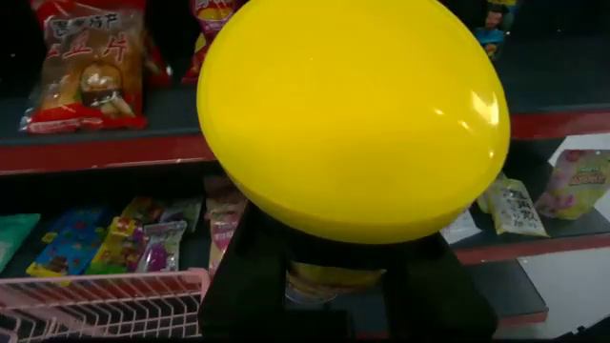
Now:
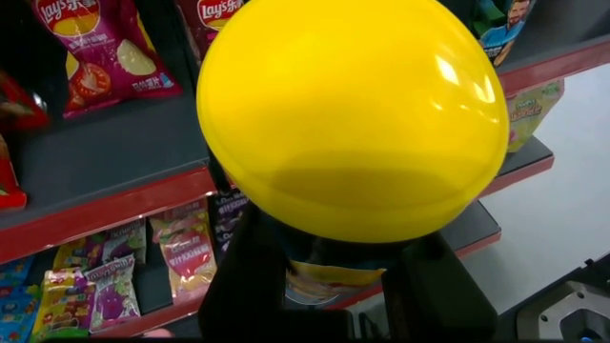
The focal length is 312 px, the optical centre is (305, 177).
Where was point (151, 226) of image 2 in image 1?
[205, 205]
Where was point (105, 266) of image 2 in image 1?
[161, 225]
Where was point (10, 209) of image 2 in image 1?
[133, 127]
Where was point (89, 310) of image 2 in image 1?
[138, 258]
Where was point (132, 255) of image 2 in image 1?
[185, 222]
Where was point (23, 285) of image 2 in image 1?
[94, 224]
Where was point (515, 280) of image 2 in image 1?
out of view
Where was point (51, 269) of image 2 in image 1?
[119, 216]
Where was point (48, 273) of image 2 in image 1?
[115, 219]
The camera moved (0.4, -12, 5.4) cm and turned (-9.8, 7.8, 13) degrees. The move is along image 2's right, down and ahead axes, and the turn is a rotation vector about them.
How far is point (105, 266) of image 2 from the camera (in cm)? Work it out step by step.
In image 1: (161, 225)
Lens distortion: small
Corrected for the turn = (161, 225) rotated by (9.8, -7.8, -13) degrees = (119, 211)
Parallax in y = 211 - 266 = -55 px
Pixels from centre = 211 - 177 = 34 px
Depth = (focal length * move down - pixels from centre * move ahead) / parallax = (312 * (-12) - 34 * 5.4) / (-55) = (-3744 - 183.6) / (-55) = -3927.6 / (-55) = 71.4 cm
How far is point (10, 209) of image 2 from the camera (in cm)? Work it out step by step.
In image 1: (133, 127)
Lens distortion: small
Corrected for the turn = (133, 127) rotated by (9.8, -7.8, -13) degrees = (51, 114)
Parallax in y = 114 - 209 = -95 px
Pixels from centre = 114 - 177 = -63 px
Depth = (focal length * move down - pixels from centre * move ahead) / parallax = (312 * (-12) - (-63) * 5.4) / (-95) = (-3744 - (-340.2)) / (-95) = -3403.8 / (-95) = 35.8 cm
